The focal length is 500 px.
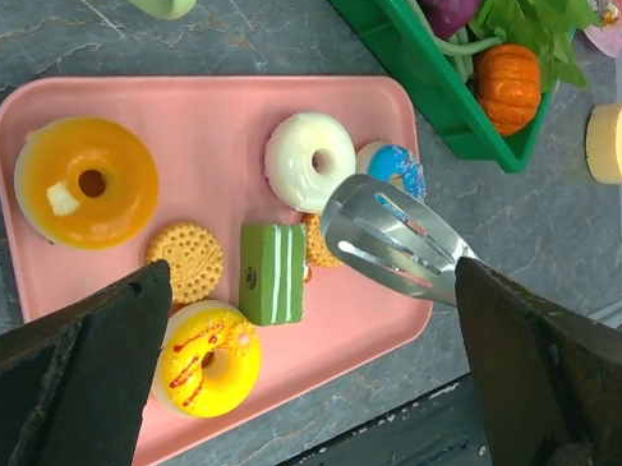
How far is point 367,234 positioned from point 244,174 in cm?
14.4

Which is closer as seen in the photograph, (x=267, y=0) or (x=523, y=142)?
(x=267, y=0)

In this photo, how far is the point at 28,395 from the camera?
0.261 feet

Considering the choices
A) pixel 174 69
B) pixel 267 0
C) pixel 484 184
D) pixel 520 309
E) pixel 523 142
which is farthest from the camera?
pixel 484 184

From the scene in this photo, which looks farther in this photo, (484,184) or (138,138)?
(484,184)

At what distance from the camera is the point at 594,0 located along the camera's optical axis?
59.3 centimetres

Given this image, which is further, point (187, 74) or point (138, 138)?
point (187, 74)

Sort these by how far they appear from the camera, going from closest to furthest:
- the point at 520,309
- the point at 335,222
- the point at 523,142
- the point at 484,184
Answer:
the point at 520,309, the point at 335,222, the point at 523,142, the point at 484,184

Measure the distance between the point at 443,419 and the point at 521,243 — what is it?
21.3cm

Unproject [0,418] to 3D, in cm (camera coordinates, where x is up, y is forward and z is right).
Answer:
(-2.6, 7.3, -4.4)

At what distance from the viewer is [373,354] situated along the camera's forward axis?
15.83 inches

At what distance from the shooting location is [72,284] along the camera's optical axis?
27.1 cm

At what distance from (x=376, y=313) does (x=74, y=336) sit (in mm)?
338

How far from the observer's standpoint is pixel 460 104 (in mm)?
385

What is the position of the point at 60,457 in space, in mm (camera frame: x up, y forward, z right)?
(-39, 89, -44)

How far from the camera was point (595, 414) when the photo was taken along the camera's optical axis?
0.245ft

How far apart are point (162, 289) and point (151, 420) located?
191mm

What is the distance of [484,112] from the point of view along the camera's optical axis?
0.42 metres

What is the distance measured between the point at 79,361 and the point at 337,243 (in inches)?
5.43

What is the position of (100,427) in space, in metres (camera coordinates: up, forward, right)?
(-0.040, 0.105, -0.043)

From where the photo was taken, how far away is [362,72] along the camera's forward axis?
39.8 cm

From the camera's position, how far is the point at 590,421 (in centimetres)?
7.6

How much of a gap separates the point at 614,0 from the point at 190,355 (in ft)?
2.28
